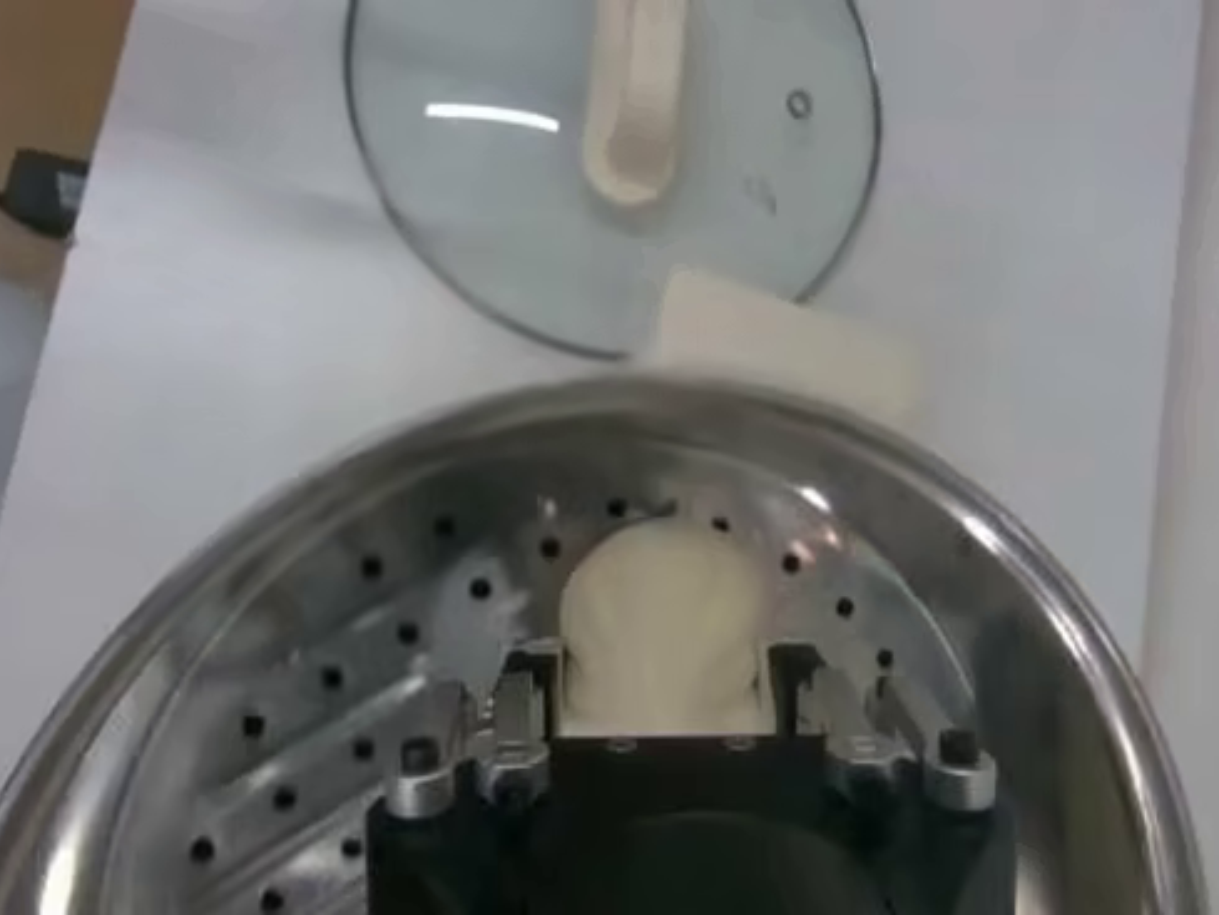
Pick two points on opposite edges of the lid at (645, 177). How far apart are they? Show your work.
Real size ≈ 26.8 cm
Edges: (374, 177), (871, 177)
Size in pixels = 871 - 374 = 497 px
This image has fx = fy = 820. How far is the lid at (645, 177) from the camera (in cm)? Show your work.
Distance from the camera = focal length * real size / size in pixels = 820 * 26.8 / 497 = 44.2 cm
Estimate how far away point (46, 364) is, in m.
0.37
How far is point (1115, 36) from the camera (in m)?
0.50
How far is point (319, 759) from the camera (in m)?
0.26
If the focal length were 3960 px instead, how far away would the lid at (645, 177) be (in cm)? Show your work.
Distance from the camera = focal length * real size / size in pixels = 3960 * 26.8 / 497 = 213.5 cm
